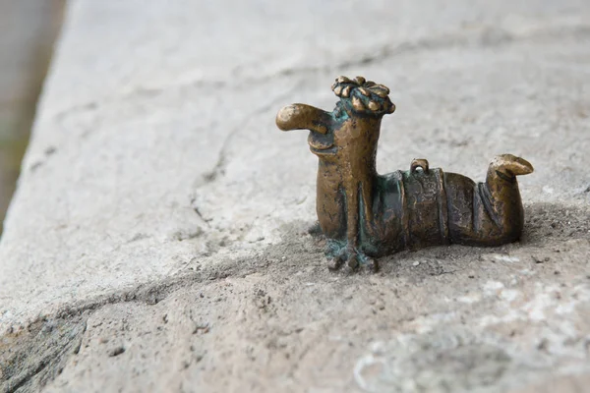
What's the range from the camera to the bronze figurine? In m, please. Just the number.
0.506

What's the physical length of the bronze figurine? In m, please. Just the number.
0.130

